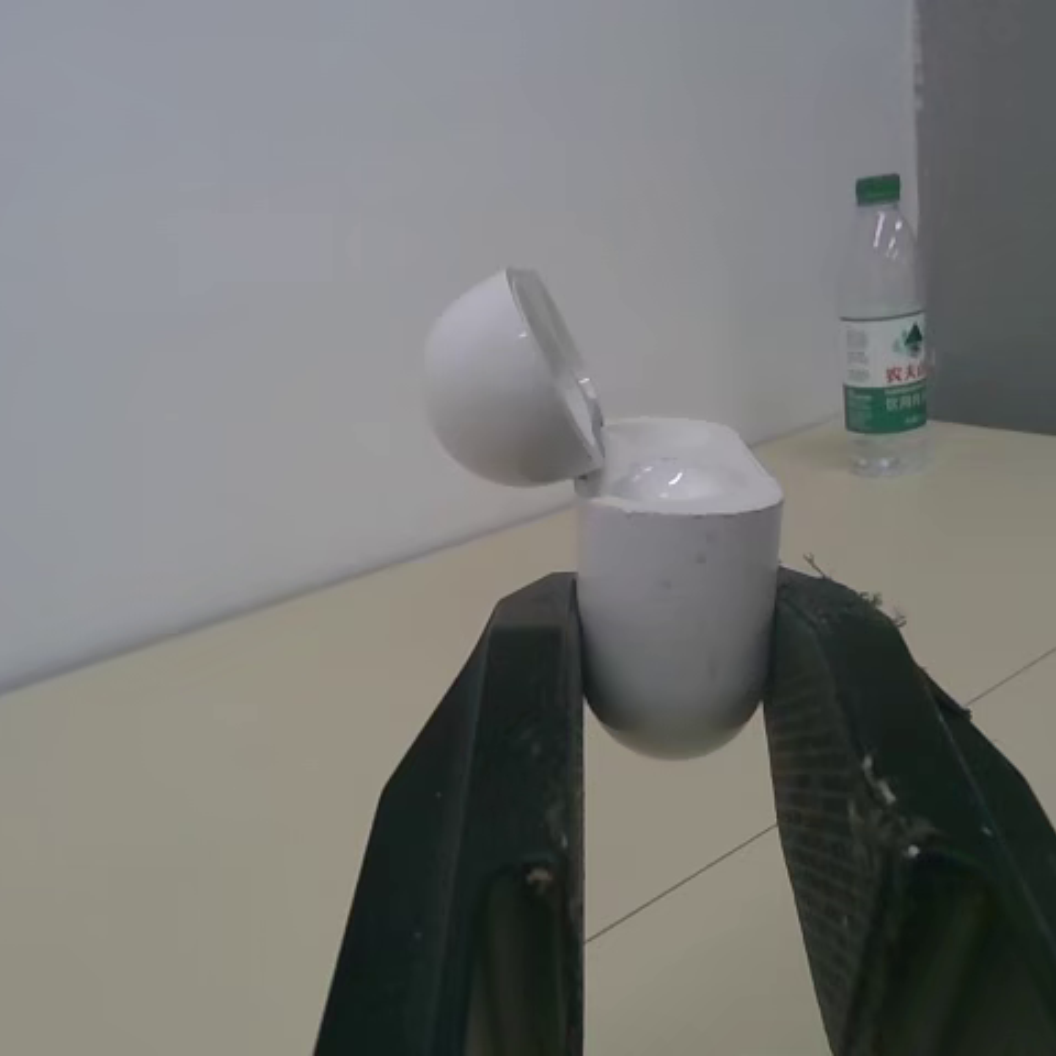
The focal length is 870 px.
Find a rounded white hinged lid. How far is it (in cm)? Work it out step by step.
Location: (515, 412)
Endpoints: (464, 294), (545, 482)
Size in the image = √((545 - 464)² + (482 - 294)²) = 205 px
True size ≈ 1.9 cm
Depth = focal length · true size / size in the image = 870 · 1.9 / 205 = 8.1 cm
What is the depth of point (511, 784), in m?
0.06
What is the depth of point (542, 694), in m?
0.07
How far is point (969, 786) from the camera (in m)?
0.06
